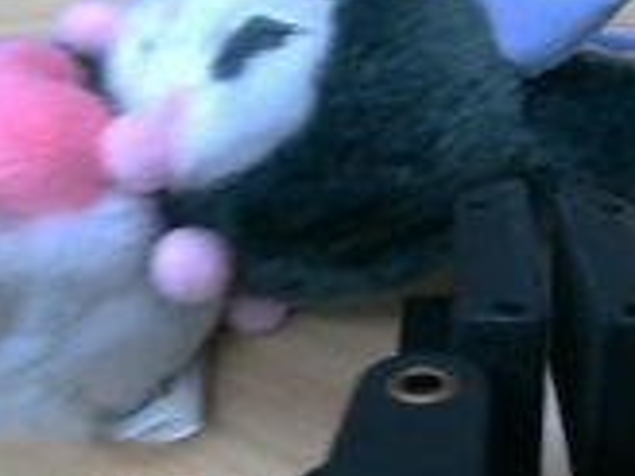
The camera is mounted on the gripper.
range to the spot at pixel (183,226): 4.5 in
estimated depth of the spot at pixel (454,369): 2.8 in
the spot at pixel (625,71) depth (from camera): 4.5 in
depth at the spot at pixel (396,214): 4.3 in
